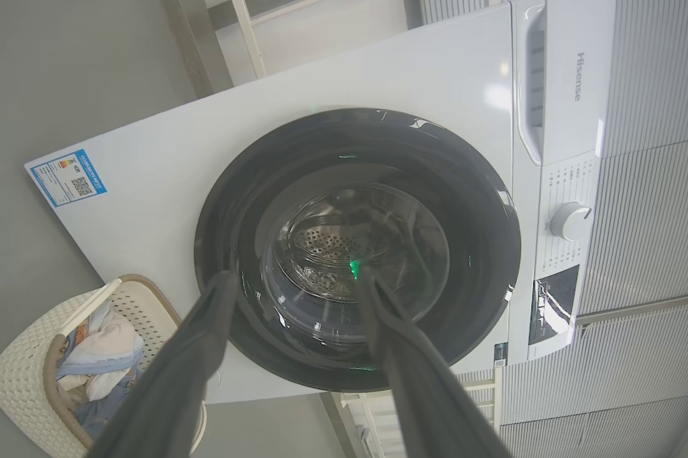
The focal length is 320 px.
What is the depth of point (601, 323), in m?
1.63
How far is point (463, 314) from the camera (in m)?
0.50
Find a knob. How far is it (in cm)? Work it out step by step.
Location: (569, 221)
Edge pixels: (555, 214), (590, 228)
Apparent size = √((590 − 555)² + (228 − 214)²) = 38 px
Real size ≈ 5.4 cm
Depth = focal length × real size ÷ apparent size = 320 × 5.4 ÷ 38 = 45.5 cm
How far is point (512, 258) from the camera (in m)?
0.43
